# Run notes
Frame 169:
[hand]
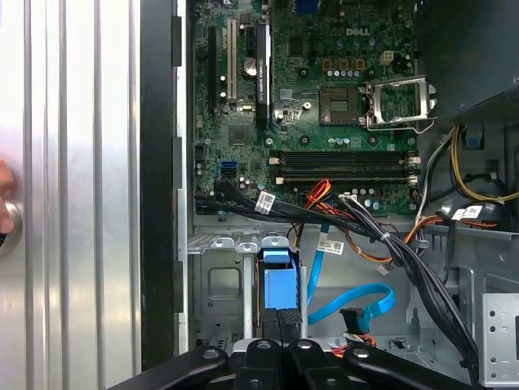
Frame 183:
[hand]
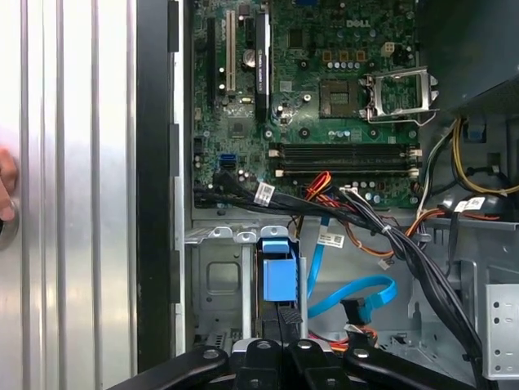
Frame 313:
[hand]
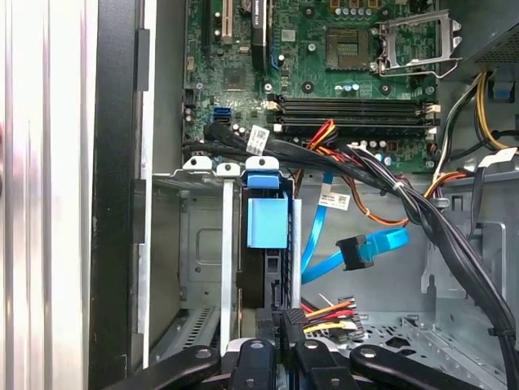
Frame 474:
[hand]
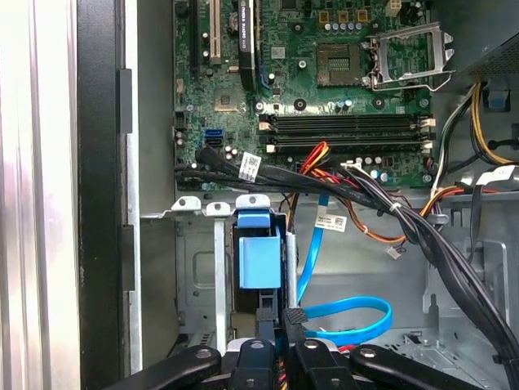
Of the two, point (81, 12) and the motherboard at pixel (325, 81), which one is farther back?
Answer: motherboard at pixel (325, 81)
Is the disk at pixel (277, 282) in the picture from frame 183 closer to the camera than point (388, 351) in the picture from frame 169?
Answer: Yes
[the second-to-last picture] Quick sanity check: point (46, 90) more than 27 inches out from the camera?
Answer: No
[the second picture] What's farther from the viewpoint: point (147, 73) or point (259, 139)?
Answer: point (259, 139)
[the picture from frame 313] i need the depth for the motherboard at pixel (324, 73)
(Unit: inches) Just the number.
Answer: 12.4
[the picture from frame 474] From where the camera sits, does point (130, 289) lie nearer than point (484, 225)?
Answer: Yes
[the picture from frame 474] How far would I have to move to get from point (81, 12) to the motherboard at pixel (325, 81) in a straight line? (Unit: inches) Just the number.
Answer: 8.5
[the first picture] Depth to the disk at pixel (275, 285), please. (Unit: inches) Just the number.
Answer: 8.3
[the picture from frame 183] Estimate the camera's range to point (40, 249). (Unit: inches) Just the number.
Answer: 14.1
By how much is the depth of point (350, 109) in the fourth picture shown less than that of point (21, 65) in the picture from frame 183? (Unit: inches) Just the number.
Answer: 2.1
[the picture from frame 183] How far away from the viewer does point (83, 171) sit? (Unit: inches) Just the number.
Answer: 14.2
